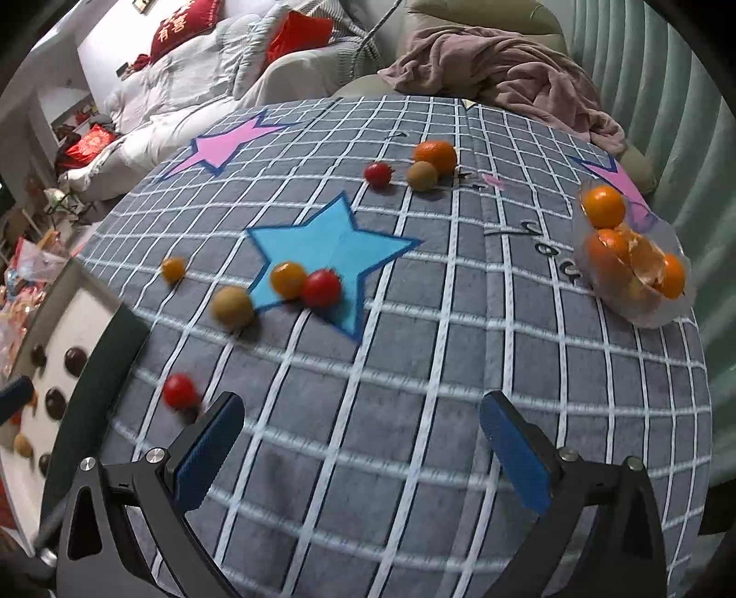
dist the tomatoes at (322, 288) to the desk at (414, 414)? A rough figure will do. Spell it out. eight centimetres
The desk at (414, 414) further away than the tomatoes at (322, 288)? nope
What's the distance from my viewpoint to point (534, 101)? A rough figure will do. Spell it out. forty-eight centimetres
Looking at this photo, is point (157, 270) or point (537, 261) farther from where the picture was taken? point (157, 270)
